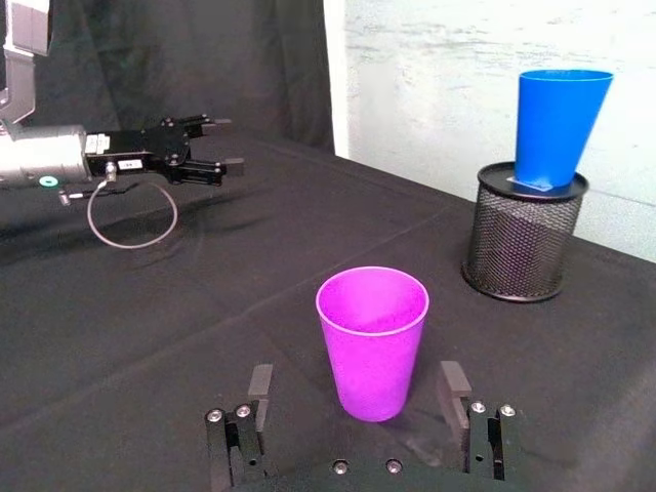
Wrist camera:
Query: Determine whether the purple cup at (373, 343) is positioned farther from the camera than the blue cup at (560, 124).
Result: no
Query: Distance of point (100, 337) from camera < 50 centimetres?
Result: yes
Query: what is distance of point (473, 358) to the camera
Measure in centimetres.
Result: about 29.3 centimetres
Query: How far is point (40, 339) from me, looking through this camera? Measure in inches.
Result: about 13.3 inches
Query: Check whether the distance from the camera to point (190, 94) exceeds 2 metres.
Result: no
